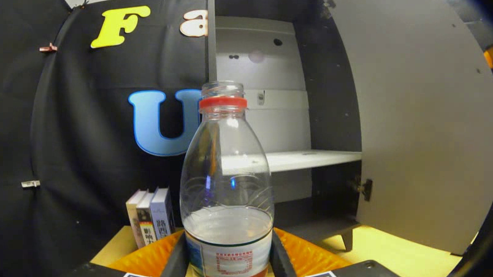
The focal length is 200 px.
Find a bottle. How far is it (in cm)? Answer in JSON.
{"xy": [227, 204], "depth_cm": 9.9}
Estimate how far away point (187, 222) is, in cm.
10.4
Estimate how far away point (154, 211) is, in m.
0.382
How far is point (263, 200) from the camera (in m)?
0.105
